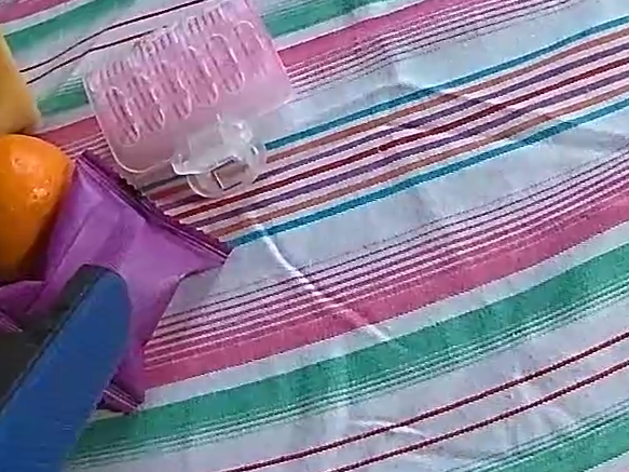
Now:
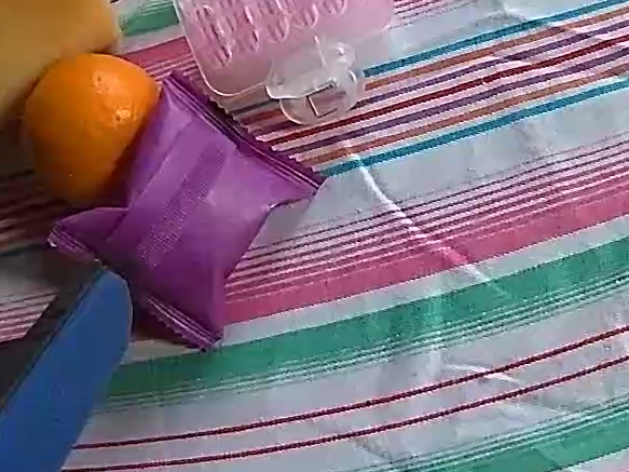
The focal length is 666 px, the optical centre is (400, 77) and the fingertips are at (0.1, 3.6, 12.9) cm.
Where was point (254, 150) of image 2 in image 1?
[163, 224]
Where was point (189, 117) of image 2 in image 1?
[101, 194]
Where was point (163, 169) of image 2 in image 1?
[78, 243]
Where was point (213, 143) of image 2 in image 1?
[124, 218]
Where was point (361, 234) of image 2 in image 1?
[268, 301]
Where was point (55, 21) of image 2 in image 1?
out of view
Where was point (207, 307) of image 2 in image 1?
[128, 373]
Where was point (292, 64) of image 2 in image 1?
[196, 141]
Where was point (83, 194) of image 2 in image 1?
[6, 268]
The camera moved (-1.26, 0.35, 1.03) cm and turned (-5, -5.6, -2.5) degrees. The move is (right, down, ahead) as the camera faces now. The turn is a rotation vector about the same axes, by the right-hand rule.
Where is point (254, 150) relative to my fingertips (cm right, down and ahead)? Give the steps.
In image 1: (163, 224)
Lens distortion: too large to triangulate
Depth by eye ~ 19.5 cm
Right of the camera = (x - centre x) * depth / focal length = (254 - 400) * 19.5 / 666 = -4.3 cm
Down from the camera = (y - centre y) * depth / focal length = (150 - 77) * 19.5 / 666 = 2.1 cm
From the fingertips = (right, down, depth) - fingertips = (-4.3, 2.1, 19.5) - (0.1, 3.6, 12.9) = (-4.4, -1.5, 6.6) cm
Would closing now pinch that exact spot? no
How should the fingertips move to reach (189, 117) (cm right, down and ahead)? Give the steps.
In image 1: (101, 194)
Lens distortion: too large to triangulate
Depth by eye ~ 18.8 cm
Right of the camera ~ -6.2 cm
Down from the camera ~ 1.2 cm
From the fingertips = (right, down, depth) - fingertips = (-6.2, 1.2, 18.8) - (0.1, 3.6, 12.9) = (-6.3, -2.4, 5.9) cm
Would closing now pinch that exact spot? no
